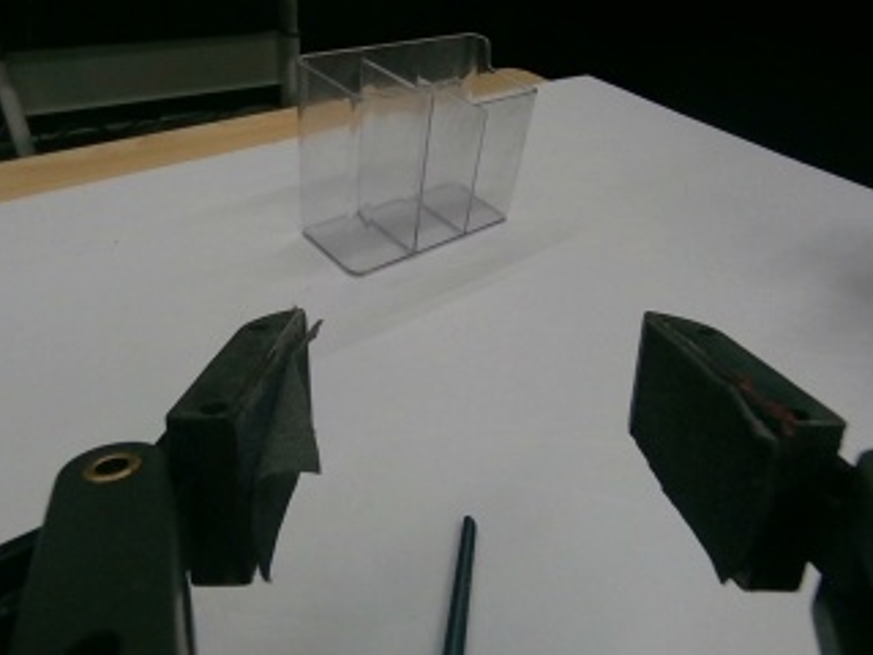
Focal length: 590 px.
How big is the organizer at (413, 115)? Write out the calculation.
True span ≈ 12.1 cm
Opposite edges: (414, 43), (420, 253)
Span in the image = √((420 − 414)² + (253 − 43)²) = 210 px
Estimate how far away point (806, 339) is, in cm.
33.2
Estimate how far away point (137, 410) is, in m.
0.248
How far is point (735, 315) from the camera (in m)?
0.343
